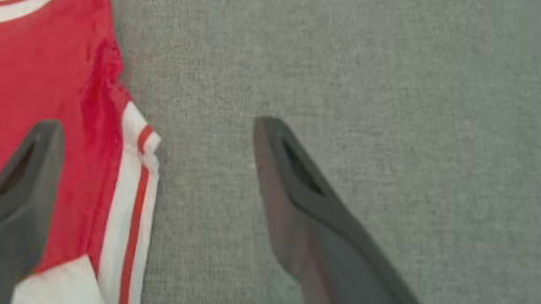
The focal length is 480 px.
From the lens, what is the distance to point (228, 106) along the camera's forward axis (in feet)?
0.64

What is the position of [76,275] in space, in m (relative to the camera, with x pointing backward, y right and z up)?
(-0.164, -0.067, -0.044)

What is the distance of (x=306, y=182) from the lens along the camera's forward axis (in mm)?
94

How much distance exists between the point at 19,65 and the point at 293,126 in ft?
0.38

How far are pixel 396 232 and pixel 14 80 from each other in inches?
6.24

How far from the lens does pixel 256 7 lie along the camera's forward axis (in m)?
0.21

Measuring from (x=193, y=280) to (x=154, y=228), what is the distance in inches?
0.89

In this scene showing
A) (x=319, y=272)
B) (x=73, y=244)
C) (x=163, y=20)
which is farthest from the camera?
(x=163, y=20)

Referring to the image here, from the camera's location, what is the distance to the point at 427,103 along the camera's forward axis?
216 millimetres

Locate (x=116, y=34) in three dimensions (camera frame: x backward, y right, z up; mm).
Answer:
(-195, -64, 49)

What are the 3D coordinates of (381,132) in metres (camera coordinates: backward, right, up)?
(-0.207, 0.042, 0.008)

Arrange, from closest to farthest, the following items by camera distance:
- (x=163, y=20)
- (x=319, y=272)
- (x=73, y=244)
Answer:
(x=319, y=272)
(x=73, y=244)
(x=163, y=20)

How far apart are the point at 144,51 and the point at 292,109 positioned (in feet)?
0.21

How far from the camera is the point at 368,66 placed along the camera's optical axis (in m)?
0.21

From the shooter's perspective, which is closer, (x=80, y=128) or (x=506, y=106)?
(x=80, y=128)

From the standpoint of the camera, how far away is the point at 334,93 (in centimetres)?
20.8

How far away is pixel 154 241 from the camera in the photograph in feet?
0.58

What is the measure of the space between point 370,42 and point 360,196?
6.7 centimetres

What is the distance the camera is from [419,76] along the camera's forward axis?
219 mm

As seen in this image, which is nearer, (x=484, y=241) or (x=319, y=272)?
(x=319, y=272)

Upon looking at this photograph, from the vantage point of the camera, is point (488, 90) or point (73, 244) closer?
point (73, 244)

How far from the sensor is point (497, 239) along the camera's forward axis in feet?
0.67

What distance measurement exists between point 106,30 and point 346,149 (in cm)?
10.8
